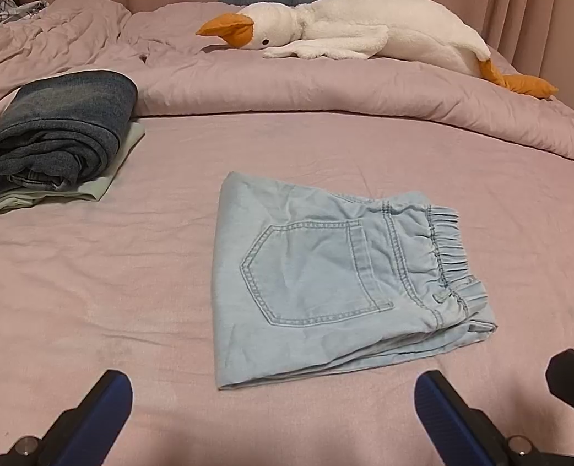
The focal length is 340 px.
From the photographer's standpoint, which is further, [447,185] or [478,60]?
[478,60]

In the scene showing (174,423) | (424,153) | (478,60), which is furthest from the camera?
(478,60)

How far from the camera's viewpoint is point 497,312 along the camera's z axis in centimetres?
27.1

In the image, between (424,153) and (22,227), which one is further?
(424,153)

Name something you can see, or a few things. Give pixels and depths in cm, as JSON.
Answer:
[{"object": "rumpled duvet", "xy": [331, 88], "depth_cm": 51.4}, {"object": "pink bed sheet", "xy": [111, 292], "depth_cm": 27.1}, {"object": "plush goose", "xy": [359, 33], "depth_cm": 61.5}]

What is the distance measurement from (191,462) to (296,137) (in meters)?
0.42

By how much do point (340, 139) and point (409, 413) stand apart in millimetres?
378

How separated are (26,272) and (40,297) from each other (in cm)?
4.8

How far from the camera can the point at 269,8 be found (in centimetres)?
66.4

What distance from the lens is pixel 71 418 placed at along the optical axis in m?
0.07

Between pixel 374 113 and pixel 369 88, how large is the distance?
0.145 ft

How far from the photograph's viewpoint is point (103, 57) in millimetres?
626

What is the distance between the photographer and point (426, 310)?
237mm

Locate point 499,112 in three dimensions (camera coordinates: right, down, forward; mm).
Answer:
(409, -246, 528)

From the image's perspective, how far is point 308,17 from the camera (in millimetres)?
699

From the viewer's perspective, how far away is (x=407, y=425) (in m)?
0.20

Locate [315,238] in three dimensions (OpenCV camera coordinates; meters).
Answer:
(0.025, 0.004, 0.292)

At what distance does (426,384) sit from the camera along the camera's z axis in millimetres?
97
